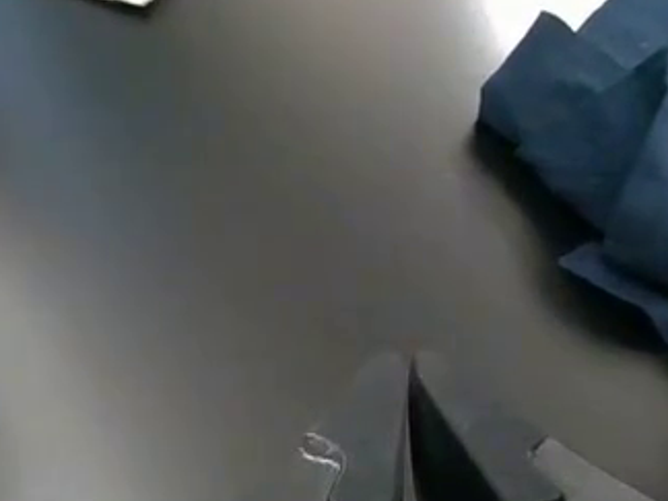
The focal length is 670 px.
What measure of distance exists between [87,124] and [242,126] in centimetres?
7.1

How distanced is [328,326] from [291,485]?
0.684ft

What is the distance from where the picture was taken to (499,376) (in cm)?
26.7

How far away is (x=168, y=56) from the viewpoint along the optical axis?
0.34 metres

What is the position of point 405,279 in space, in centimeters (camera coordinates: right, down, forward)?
(3.0, 1.2, 28.6)

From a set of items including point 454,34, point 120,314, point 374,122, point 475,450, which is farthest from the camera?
point 454,34

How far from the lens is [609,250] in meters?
0.28

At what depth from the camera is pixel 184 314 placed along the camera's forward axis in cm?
26.9

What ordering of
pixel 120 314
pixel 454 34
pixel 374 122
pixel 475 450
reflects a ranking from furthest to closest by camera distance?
1. pixel 454 34
2. pixel 374 122
3. pixel 120 314
4. pixel 475 450

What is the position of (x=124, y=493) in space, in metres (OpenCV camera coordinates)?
(-0.072, 0.084, 0.231)

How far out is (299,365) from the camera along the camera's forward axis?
0.26m

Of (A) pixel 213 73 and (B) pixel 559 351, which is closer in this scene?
(B) pixel 559 351

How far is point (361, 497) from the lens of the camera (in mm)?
61

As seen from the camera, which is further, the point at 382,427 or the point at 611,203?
the point at 611,203

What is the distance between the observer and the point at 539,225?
307 mm

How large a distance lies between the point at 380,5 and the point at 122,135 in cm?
16.2

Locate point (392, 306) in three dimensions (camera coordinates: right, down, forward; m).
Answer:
(0.025, 0.023, 0.279)

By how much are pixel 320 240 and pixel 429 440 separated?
0.685 ft

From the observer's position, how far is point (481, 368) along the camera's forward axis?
10.54 inches

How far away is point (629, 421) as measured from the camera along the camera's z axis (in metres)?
0.26

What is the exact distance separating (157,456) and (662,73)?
0.806 ft

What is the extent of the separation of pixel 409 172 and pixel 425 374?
0.23 metres

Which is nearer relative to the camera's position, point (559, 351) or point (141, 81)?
point (559, 351)
